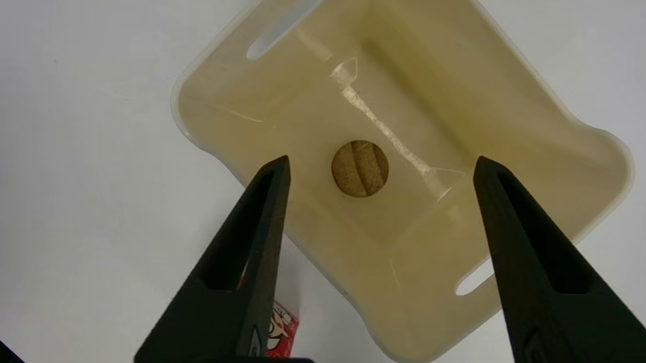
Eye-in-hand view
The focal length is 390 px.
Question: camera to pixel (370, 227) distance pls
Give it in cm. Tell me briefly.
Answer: The depth of pixel (370, 227) is 24.5 cm.

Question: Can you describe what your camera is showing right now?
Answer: My two dark gripper fingers are over a cream-coloured tub with a small round brown object inside, on a pale surface with part of a red package showing near the bottom.

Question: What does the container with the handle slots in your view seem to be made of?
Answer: It seems to be made of smooth, glossy plastic.

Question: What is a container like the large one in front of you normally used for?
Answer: It is normally used for holding or carrying things.

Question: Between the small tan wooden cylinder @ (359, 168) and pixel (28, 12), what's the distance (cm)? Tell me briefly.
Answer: Measured in 3D, the distance from the small tan wooden cylinder @ (359, 168) to pixel (28, 12) is 22.2 cm.

